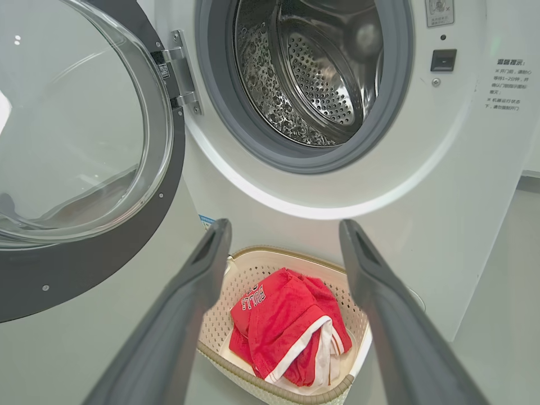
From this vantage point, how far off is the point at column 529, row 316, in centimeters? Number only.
49.2
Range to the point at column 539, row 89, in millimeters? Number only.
244
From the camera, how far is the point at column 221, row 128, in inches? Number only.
19.7
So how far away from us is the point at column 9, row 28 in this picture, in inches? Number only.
12.8
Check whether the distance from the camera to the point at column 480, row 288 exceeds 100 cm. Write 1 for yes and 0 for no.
0
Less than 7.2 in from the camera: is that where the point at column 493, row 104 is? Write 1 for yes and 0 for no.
0
